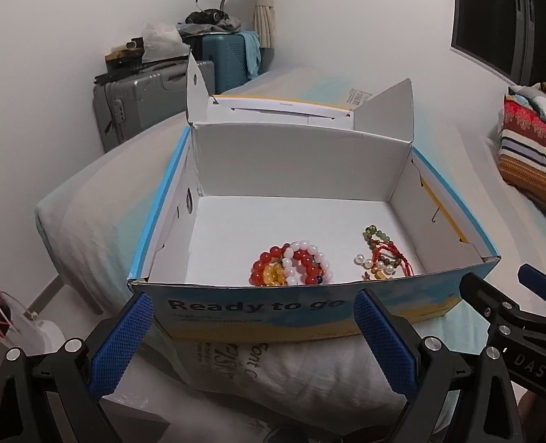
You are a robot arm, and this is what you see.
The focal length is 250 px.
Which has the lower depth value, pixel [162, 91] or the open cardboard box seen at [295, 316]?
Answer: The open cardboard box seen at [295, 316]
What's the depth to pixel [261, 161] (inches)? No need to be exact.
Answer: Around 13 inches
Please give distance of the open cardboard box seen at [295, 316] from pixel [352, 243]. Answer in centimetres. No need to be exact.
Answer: Around 18 centimetres
